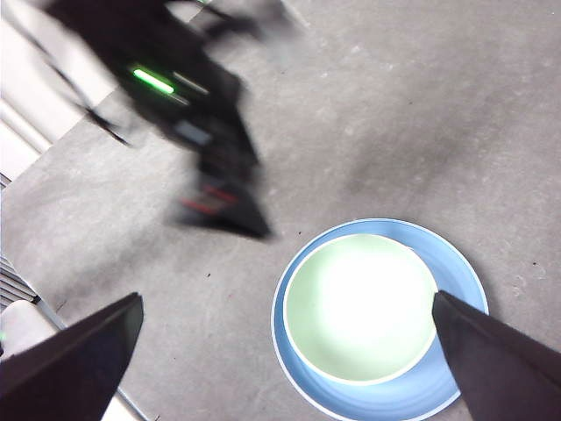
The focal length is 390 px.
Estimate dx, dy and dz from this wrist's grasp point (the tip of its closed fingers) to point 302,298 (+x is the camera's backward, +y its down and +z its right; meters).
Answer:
(-0.254, 0.056, 0.014)

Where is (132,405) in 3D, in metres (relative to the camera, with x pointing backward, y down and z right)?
(-0.418, 0.207, -0.163)

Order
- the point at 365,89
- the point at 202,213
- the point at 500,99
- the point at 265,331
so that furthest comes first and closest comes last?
1. the point at 365,89
2. the point at 500,99
3. the point at 265,331
4. the point at 202,213

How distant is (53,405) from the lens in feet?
0.273

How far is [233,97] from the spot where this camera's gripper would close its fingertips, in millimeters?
199

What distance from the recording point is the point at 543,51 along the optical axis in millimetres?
529

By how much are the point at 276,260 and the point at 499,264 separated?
233 mm

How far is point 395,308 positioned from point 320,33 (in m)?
0.535

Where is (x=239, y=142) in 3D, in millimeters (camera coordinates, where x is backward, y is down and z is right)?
(-290, -49, -35)

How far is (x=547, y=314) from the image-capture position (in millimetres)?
353

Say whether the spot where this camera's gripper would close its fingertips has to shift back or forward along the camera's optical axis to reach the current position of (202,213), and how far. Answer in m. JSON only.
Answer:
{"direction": "forward", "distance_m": 0.165}

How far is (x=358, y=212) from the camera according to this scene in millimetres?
471

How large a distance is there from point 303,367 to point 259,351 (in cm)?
5.7

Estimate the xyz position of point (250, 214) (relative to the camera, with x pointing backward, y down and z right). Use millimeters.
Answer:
(-292, 4, -28)

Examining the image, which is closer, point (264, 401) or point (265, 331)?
point (264, 401)

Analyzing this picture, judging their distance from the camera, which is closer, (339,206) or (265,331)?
(265,331)

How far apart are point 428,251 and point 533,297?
9.9cm

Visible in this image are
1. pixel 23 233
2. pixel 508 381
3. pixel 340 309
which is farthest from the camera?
pixel 23 233

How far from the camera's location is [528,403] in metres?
0.080

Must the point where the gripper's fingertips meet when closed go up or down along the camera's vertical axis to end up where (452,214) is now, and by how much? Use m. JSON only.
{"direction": "up", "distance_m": 0.024}

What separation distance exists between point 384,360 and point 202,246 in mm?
270

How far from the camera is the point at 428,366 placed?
35.2 centimetres

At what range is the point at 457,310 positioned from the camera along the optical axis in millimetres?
105

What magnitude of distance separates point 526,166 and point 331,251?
0.810 feet

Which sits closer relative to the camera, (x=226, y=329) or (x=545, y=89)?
(x=226, y=329)

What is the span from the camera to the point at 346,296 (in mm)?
384

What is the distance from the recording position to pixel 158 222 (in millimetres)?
561
